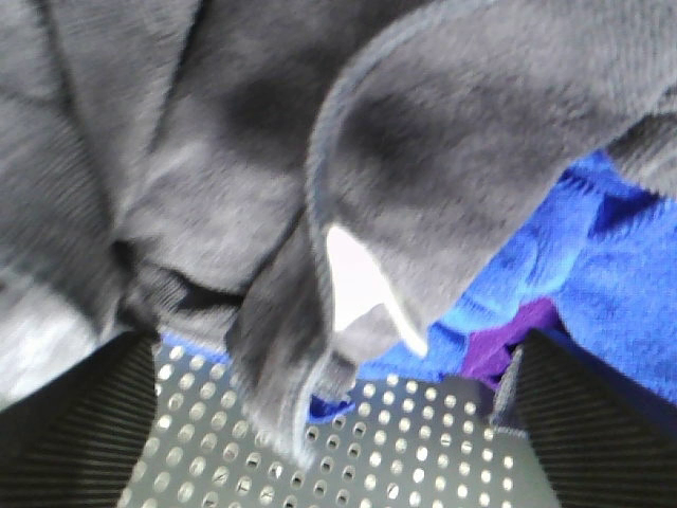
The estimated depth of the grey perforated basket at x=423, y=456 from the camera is 246 millimetres.
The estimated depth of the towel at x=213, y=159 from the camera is 152 millimetres.
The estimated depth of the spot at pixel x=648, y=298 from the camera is 159 millimetres.
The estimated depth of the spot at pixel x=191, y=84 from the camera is 134 millimetres.
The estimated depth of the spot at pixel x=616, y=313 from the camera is 166 millimetres.
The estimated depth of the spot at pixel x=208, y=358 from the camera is 244 millimetres.
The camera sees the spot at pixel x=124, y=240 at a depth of 188 millimetres.
